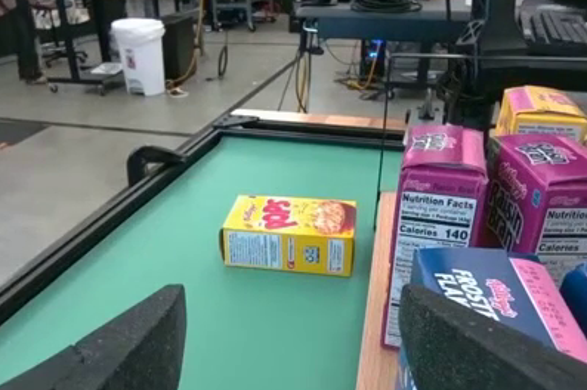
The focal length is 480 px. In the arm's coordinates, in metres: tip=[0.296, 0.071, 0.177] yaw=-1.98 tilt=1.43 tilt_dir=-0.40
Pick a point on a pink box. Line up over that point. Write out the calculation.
Pink box: at (561, 203)
Spot straight below the gripper: below the picture
Error right in the picture ≈ 0.127 m
Error up in the picture ≈ 0.105 m
Picture right, in the arm's axes = (cos(yaw), sin(yaw)) = (cos(-1.98), sin(-1.98)) = (-0.398, -0.917)
Picture up, in the arm's axes = (-sin(yaw), cos(yaw)) = (0.917, -0.398)
Move = error right × picture right + error up × picture up = 0.127 × (-0.398, -0.917) + 0.105 × (0.917, -0.398) = (0.046, -0.158) m
Target = tip + move = (0.296, 0.071) + (0.046, -0.158) = (0.342, -0.087) m
Distance to move = √(0.046² + (-0.158)²) = 0.165 m
Lined up before the move (within 0.02 m)? 0.165 ≥ 0.02, so no
